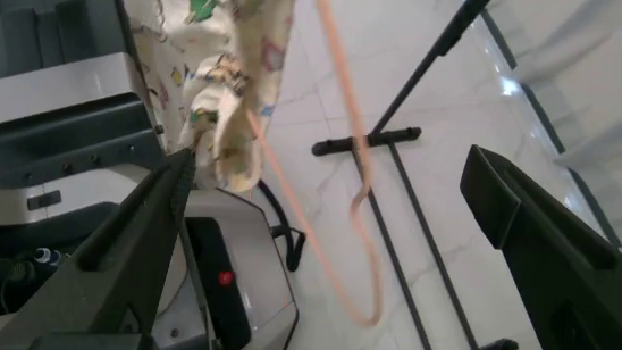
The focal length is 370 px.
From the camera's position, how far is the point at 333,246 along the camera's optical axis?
1093mm

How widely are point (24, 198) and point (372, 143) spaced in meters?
1.055

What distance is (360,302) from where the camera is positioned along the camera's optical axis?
1.046m

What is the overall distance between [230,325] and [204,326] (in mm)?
442

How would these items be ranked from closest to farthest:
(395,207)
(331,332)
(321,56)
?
(331,332)
(395,207)
(321,56)

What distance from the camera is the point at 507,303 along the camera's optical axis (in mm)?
1153

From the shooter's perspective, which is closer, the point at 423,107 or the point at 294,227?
the point at 294,227

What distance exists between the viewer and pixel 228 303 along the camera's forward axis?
0.726m

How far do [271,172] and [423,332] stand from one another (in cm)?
64.0

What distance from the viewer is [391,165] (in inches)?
49.36

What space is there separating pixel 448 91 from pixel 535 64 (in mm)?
363

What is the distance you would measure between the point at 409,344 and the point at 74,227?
961 mm

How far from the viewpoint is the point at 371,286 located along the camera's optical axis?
1072 mm

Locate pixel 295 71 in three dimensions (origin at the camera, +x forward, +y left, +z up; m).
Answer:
(1.321, 0.056, 0.376)

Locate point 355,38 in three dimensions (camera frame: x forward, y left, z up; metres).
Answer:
(1.455, -0.178, 0.545)

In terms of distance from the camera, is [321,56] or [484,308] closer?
[484,308]

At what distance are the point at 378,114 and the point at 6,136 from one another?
1.149 m

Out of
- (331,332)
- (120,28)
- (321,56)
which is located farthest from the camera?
(321,56)

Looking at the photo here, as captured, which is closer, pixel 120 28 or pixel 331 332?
pixel 120 28

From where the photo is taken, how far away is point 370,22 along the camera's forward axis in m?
1.511

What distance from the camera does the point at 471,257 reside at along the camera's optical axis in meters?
1.187

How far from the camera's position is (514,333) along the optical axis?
3.671 ft

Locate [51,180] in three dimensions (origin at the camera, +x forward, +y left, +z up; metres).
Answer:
(0.334, 0.243, -0.005)
